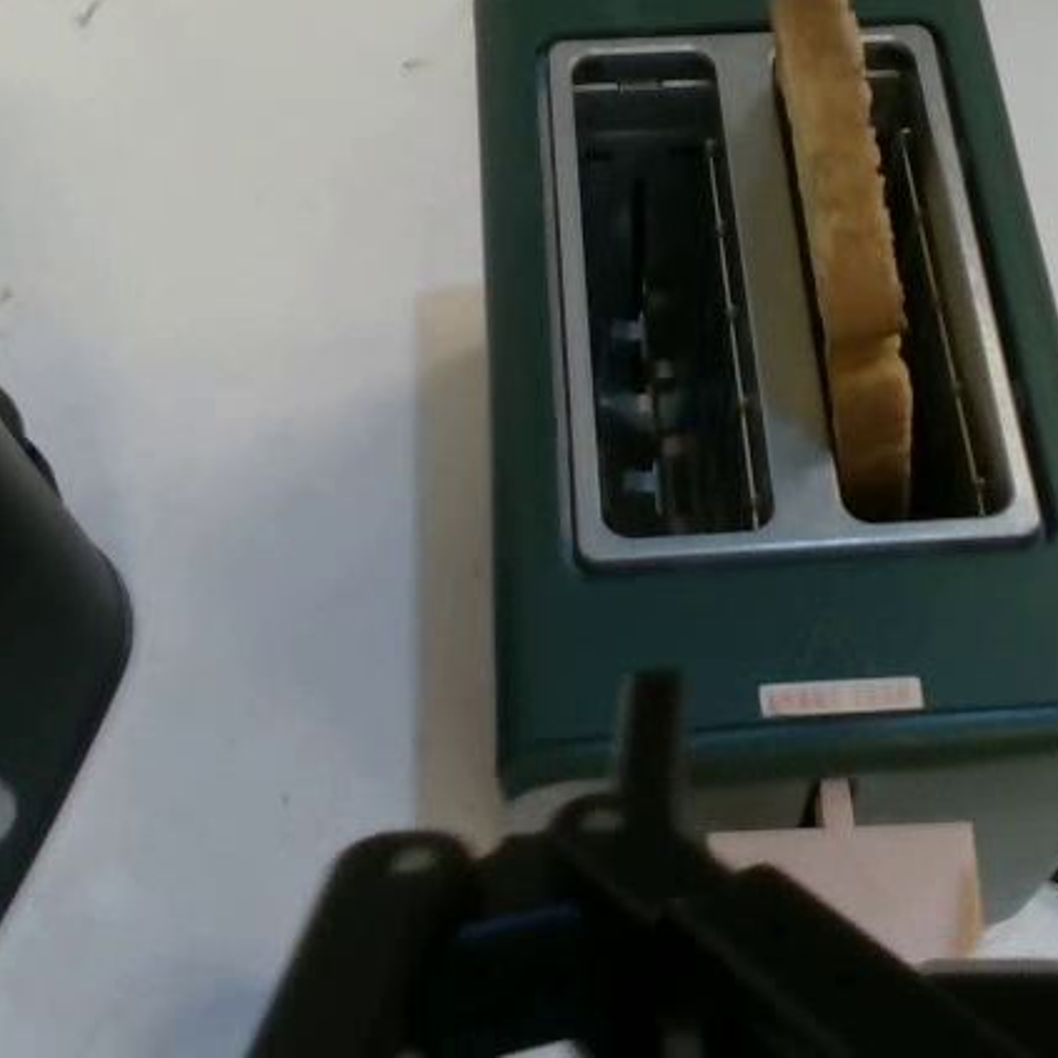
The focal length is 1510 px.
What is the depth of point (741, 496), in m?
0.322
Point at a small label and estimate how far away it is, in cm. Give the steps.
Pixel: (836, 696)
Opposite edges: (762, 702), (922, 692)
Apparent size = sqrt((922 - 762)^2 + (702 - 692)^2) = 160 px
Physical size: about 3.0 cm
Depth = focal length * physical size / apparent size = 1510 * 3.0 / 160 = 28.3 cm
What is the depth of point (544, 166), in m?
0.344
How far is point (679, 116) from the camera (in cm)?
37.0
